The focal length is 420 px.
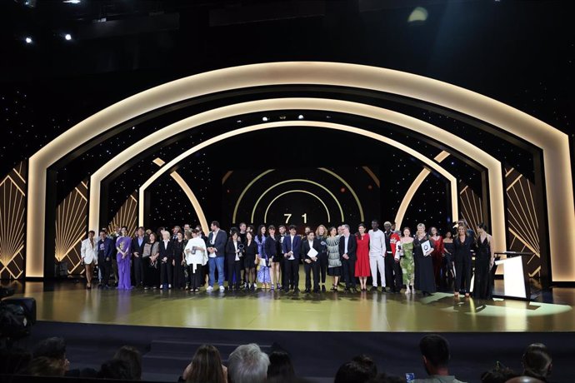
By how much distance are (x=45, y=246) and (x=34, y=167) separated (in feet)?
7.76

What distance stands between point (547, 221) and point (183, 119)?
972 centimetres

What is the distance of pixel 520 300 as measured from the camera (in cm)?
825

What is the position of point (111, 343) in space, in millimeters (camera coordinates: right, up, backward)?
(-2421, -2089, -5797)

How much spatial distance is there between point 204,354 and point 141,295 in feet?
22.8

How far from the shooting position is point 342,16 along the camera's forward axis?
751 cm

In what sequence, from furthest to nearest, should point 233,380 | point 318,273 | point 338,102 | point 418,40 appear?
1. point 338,102
2. point 318,273
3. point 418,40
4. point 233,380

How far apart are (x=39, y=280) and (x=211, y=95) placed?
298 inches

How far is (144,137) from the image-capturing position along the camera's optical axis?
42.5ft

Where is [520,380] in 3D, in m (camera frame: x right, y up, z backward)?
(0.77, -0.62, -1.39)

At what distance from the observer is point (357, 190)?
60.8ft

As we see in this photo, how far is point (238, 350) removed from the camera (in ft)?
9.82

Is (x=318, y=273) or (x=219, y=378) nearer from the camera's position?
(x=219, y=378)

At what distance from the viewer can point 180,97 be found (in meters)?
10.3

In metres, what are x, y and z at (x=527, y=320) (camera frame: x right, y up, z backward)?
(3.46, -1.86, -6.09)

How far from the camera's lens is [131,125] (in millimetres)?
11250

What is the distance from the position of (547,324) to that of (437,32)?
5026 millimetres

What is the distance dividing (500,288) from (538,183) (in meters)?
2.70

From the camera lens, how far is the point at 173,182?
18.3m

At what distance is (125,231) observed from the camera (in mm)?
10484

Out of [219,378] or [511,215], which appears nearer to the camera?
[219,378]

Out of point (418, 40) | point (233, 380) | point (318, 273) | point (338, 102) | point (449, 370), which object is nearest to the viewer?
point (233, 380)

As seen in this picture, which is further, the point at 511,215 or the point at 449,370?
the point at 511,215
